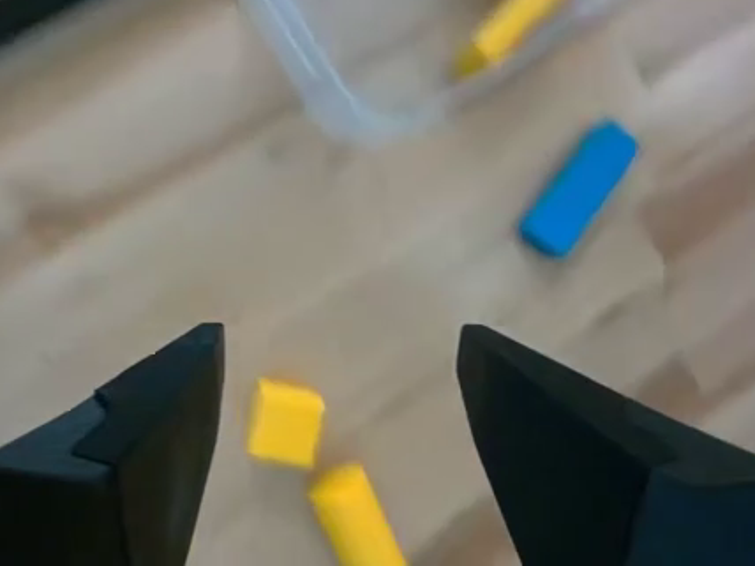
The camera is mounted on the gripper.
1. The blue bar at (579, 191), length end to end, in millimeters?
Estimated 82 mm.
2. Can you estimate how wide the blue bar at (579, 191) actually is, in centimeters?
That'd be about 3.0 cm.
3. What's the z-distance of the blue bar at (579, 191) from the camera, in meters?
0.299 m, roughly.
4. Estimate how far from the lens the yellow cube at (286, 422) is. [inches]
The camera is 10.2 in from the yellow cube at (286, 422).
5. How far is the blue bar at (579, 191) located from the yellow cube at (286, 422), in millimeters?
My estimate is 192 mm.
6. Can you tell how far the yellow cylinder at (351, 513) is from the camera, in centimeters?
26.6 cm, roughly.
